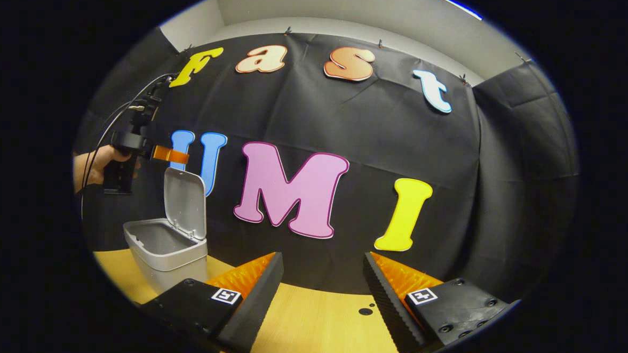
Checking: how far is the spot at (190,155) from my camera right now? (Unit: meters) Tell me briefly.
It's roughly 0.548 meters from the lens.
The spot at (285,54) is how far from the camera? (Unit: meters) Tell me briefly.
That's 0.571 meters.
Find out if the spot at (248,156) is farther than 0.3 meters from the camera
yes
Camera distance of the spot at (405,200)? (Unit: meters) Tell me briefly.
0.521 meters or so.
